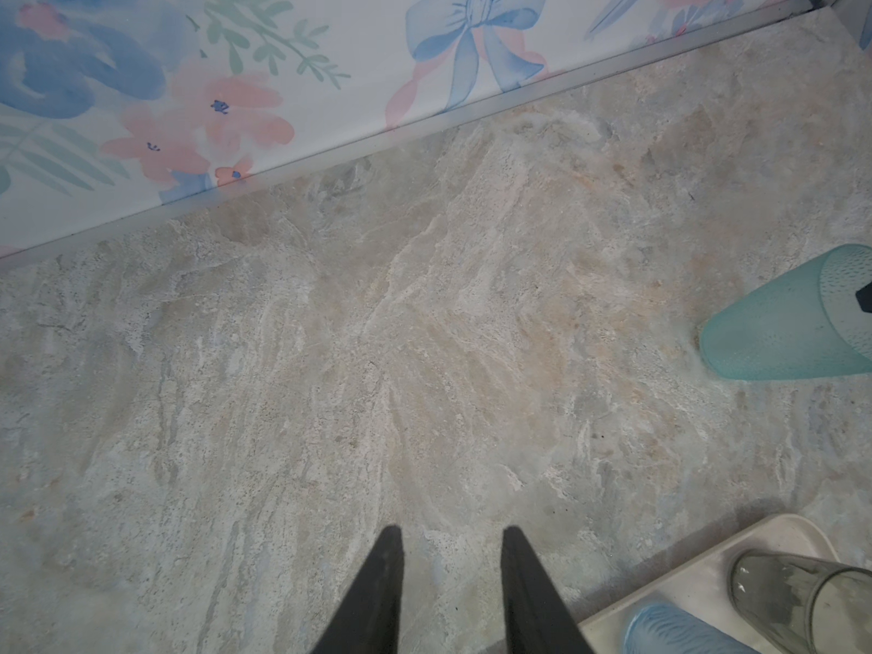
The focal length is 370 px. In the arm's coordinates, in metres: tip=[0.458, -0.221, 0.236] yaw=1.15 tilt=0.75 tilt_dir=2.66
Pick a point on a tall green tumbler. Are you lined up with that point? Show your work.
Tall green tumbler: at (799, 330)
Spot straight below the gripper: (442, 475)
Error right in the picture ~ 0.245 m
Error up in the picture ~ 0.094 m
Picture right, in the arm's axes = (cos(yaw), sin(yaw)) = (cos(1.15), sin(1.15)) = (0.408, 0.913)
Picture up, in the arm's axes = (-sin(yaw), cos(yaw)) = (-0.913, 0.408)
Move = error right * picture right + error up * picture up = 0.245 * (0.408, 0.913) + 0.094 * (-0.913, 0.408) = (0.014, 0.262) m
Goal = tip + move = (0.458, -0.221) + (0.014, 0.262) = (0.472, 0.041) m
Length of the move = sqrt(0.014**2 + 0.262**2) = 0.262 m
Lined up (within 0.02 m)? 0.262 >= 0.02, so no
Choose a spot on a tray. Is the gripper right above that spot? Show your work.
Tray: at (690, 587)
Spot straight below the gripper: (442, 475)
Error right in the picture ~ 0.204 m
Error up in the picture ~ -0.082 m
Picture right, in the arm's axes = (cos(yaw), sin(yaw)) = (cos(1.15), sin(1.15)) = (0.408, 0.913)
Picture up, in the arm's axes = (-sin(yaw), cos(yaw)) = (-0.913, 0.408)
Move = error right * picture right + error up * picture up = 0.204 * (0.408, 0.913) + (-0.082) * (-0.913, 0.408) = (0.158, 0.153) m
Goal = tip + move = (0.458, -0.221) + (0.158, 0.153) = (0.616, -0.068) m
Length of the move = sqrt(0.158**2 + 0.153**2) = 0.220 m
Lined up (within 0.02 m)? 0.220 >= 0.02, so no
